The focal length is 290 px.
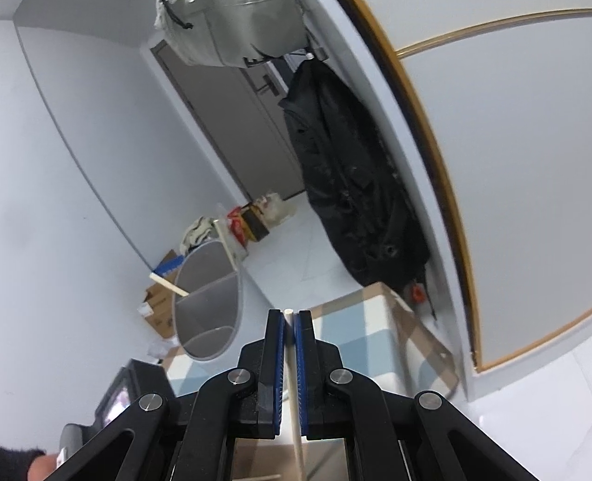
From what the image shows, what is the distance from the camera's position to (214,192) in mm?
2399

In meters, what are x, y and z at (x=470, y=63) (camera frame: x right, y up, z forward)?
(0.181, 0.183, 0.215)

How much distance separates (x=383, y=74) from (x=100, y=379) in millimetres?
1341

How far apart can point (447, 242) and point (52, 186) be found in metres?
1.538

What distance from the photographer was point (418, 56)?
224 millimetres

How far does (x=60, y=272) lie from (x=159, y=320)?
1.727 feet

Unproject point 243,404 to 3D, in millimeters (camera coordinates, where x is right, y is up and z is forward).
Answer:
(-15, -48, 73)

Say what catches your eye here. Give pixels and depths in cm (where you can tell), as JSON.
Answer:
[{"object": "black coat", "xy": [353, 173], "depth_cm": 42.6}, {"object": "grey bag", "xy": [227, 5], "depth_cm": 29.5}, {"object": "chopstick", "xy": [293, 368]}]

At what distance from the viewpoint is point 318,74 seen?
40.7 centimetres

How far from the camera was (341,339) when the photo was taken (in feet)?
1.096

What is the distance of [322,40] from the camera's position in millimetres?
423

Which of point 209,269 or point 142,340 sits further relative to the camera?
point 142,340

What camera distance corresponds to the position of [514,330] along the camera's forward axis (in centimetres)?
37.7

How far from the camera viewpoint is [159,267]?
1451mm

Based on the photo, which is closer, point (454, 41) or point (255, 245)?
point (454, 41)

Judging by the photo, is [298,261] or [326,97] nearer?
[326,97]

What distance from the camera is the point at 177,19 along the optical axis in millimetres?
285

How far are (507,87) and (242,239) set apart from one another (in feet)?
6.544
